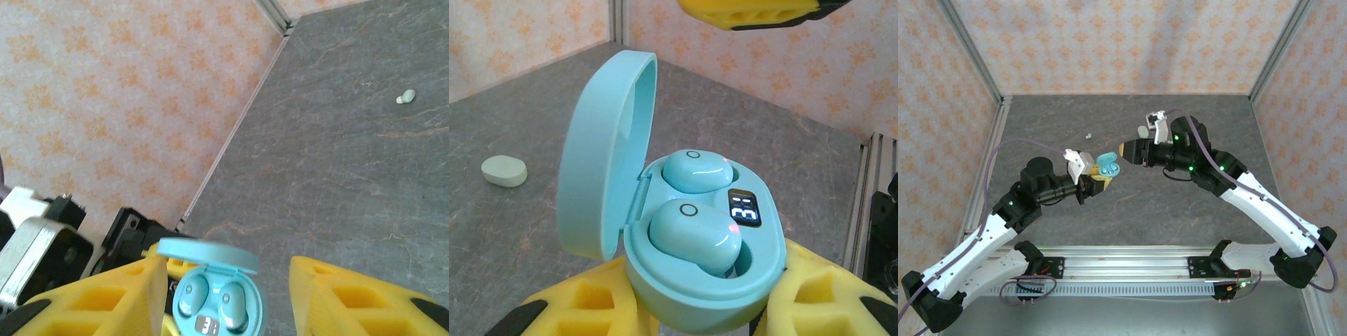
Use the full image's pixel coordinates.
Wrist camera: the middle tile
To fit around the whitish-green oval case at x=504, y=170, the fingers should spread 6.1 centimetres.
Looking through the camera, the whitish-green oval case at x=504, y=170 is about 43.5 centimetres away.
